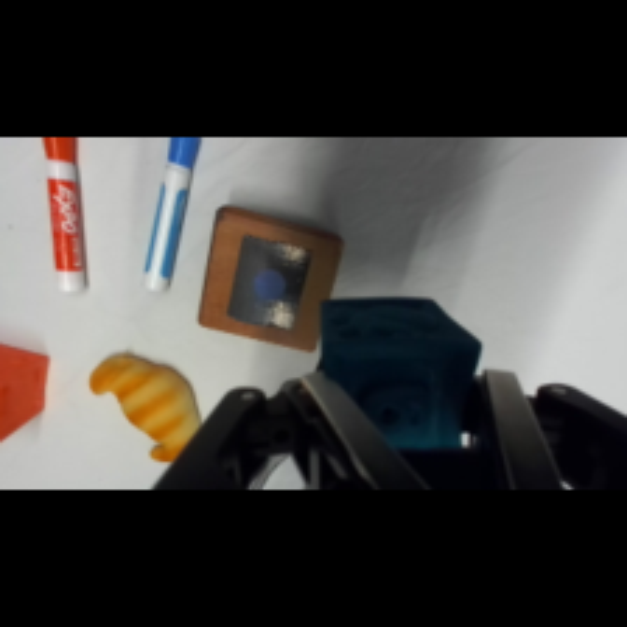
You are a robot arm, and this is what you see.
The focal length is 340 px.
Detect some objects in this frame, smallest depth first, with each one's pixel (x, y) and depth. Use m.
brown wooden square box: [230, 225], 0.229 m
blue marker: [183, 152], 0.239 m
red marker: [62, 163], 0.240 m
red block: [23, 373], 0.271 m
toy croissant: [158, 401], 0.283 m

